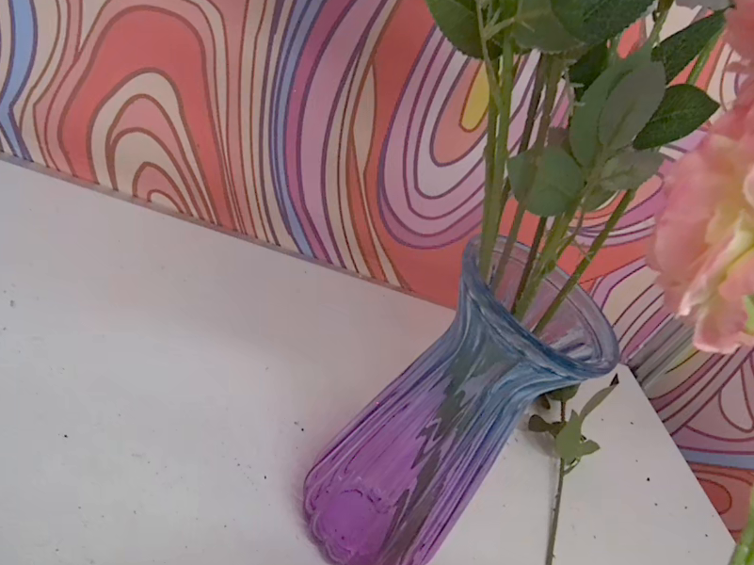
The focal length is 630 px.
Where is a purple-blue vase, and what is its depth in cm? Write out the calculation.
Position in the image: (395, 478)
Opposite edges: (316, 540), (565, 282)
Span in pixels = √((565 − 316)² + (540 − 282)²) = 359 px
Actual span ≈ 22.4 cm
Depth = focal length × actual span ÷ span in pixels = 630 × 22.4 ÷ 359 = 39.3 cm
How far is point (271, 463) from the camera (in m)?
0.473
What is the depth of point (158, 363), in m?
0.483
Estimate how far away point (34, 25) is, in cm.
52.2
